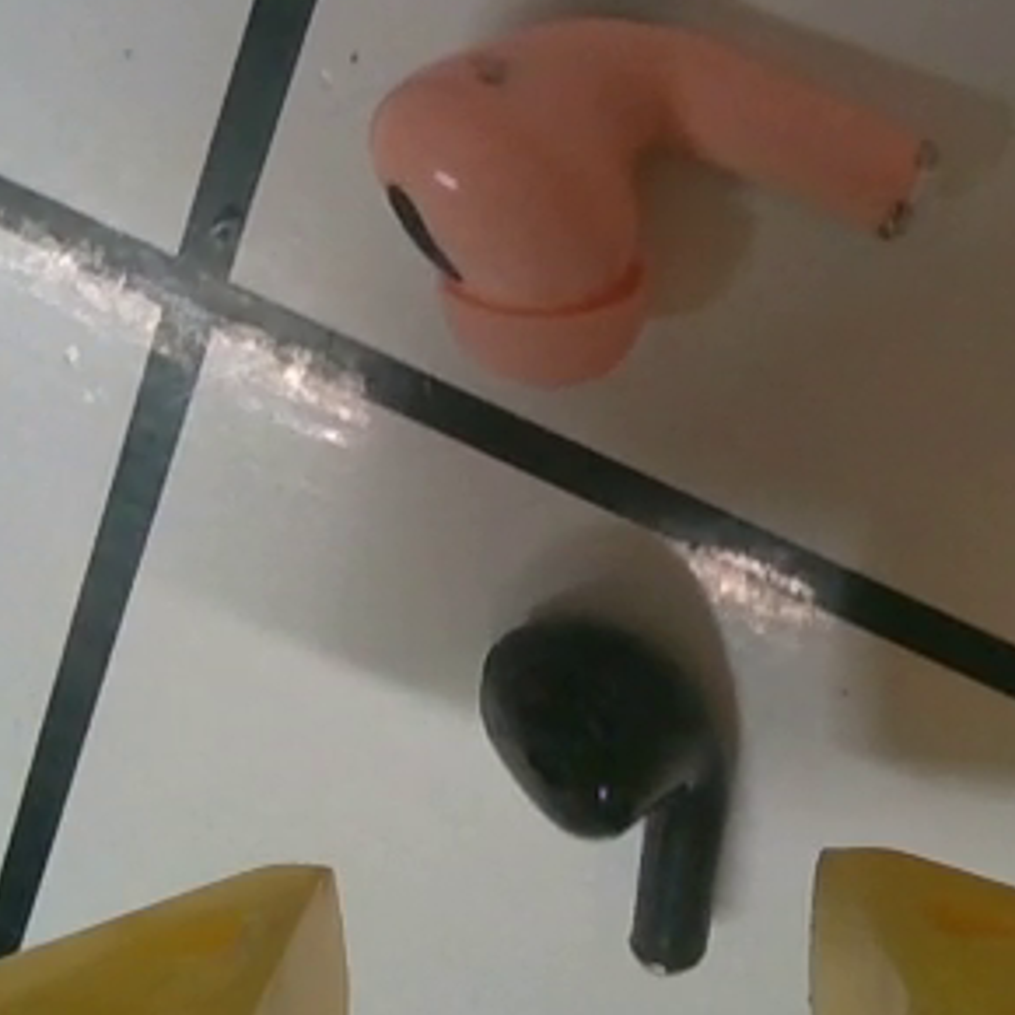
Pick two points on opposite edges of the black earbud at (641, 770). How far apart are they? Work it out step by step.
True span ≈ 1.4 cm
Edges: (560, 826), (713, 721)
Span in pixels = √((713 - 560)² + (826 - 721)²) = 186 px
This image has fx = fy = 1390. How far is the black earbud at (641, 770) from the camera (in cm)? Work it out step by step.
Distance from the camera = focal length · true span / span in pixels = 1390 · 1.4 / 186 = 10.5 cm
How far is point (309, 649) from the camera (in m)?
0.110
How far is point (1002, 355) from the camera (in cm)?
8.9
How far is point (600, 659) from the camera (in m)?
0.099
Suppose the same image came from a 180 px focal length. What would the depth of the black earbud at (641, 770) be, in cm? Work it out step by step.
Distance from the camera = focal length · true span / span in pixels = 180 · 1.4 / 186 = 1.4 cm
